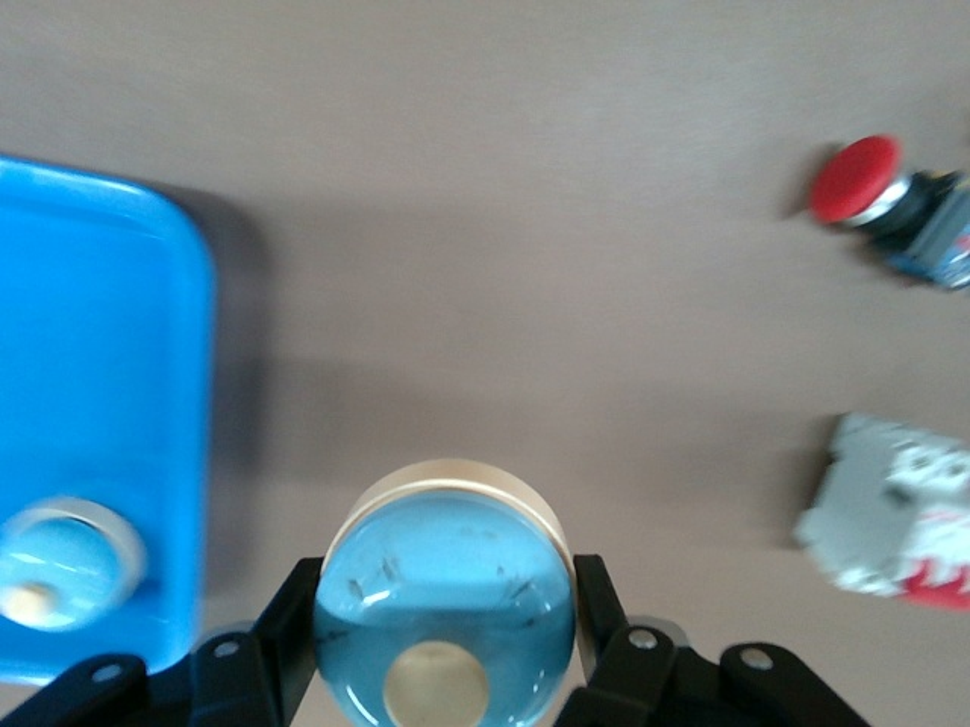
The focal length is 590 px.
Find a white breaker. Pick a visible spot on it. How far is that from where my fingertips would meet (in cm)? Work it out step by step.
Where the fingertips would meet: at (449, 579), depth: about 16.4 cm
White breaker: at (893, 508), depth: about 25.9 cm
Forward = object depth - fingertip depth = 25.9 - 16.4 = 9.5 cm
Right of the fingertips: about 19.1 cm
Down from the fingertips: about 0.4 cm
Straight-line distance = sqrt(forward^2 + right^2 + down^2) = sqrt(9.5^2 + 19.1^2 + 0.4^2) = 21.3 cm
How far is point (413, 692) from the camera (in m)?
0.11
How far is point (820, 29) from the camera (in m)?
0.24
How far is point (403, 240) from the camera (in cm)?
26.8
